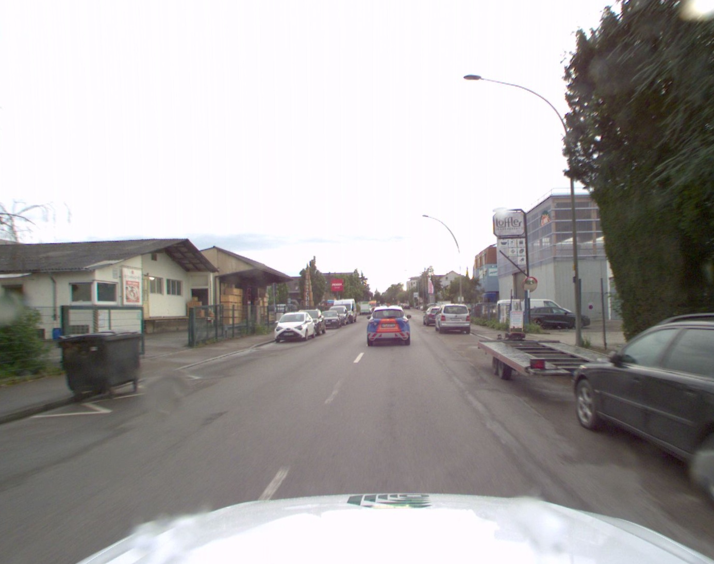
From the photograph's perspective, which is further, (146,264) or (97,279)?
(146,264)

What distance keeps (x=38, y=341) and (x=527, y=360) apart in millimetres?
11224

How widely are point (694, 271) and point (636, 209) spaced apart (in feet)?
6.57

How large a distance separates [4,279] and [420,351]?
2335 cm

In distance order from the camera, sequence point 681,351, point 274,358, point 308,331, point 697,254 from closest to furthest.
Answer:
point 681,351 < point 697,254 < point 274,358 < point 308,331

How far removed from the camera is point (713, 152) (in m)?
6.67

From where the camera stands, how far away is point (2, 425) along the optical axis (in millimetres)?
7891

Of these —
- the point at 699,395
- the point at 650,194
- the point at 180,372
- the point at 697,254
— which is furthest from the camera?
the point at 180,372

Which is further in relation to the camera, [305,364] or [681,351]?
[305,364]

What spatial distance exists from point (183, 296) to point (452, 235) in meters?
24.6

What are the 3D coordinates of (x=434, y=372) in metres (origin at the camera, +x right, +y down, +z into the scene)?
(1.76, 2.04, 11.09)

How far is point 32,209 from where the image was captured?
525 inches

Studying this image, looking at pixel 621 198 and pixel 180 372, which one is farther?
pixel 180 372

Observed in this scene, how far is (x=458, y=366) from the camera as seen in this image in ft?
40.5

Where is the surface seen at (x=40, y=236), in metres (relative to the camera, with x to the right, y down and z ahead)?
(-7.82, -1.07, 12.89)

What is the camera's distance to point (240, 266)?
47907 millimetres

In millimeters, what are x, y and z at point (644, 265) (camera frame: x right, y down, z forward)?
(6742, -363, 11377)

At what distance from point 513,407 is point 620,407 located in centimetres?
223

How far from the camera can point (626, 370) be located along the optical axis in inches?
197

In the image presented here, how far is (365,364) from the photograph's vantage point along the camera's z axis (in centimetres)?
1316

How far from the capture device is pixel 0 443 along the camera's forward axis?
658 centimetres

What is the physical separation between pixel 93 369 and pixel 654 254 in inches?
470

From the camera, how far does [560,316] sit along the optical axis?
30512mm
